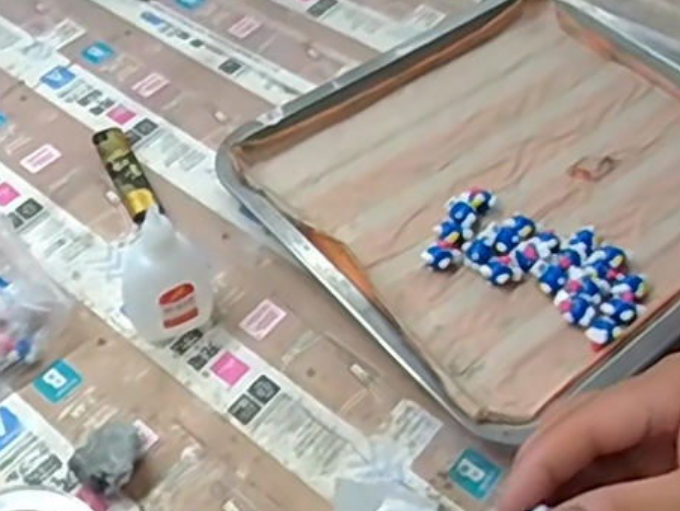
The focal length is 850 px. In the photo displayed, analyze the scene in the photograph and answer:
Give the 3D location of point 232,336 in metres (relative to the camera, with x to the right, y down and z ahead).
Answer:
(-0.057, 0.043, 0.456)

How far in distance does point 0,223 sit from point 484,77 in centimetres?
32.6

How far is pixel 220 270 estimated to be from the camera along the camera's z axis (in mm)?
481

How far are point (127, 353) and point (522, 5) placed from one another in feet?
1.231

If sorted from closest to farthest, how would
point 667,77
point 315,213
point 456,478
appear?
point 456,478
point 315,213
point 667,77

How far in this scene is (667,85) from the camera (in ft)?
1.857

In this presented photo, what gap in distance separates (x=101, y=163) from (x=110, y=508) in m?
0.222

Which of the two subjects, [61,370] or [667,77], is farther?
[667,77]

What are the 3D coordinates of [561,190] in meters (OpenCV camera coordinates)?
(0.134, -0.040, 0.524)

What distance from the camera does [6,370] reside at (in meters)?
0.426

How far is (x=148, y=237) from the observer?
1.337 ft

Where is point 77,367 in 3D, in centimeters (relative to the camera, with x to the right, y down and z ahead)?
(-13.6, 5.8, 44.0)

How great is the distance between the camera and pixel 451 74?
575mm

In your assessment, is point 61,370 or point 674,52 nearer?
point 61,370

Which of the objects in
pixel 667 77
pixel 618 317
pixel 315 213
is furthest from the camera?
pixel 667 77

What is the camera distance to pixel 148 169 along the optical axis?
52.8 centimetres

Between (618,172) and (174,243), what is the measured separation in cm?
28.8

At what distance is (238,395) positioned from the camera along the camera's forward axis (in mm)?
435

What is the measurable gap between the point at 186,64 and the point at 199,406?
267 millimetres

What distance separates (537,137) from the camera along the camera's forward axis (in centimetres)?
54.7

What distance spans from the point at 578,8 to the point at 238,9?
0.245m

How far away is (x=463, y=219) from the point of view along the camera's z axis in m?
0.498

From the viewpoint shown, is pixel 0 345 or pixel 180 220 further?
pixel 180 220
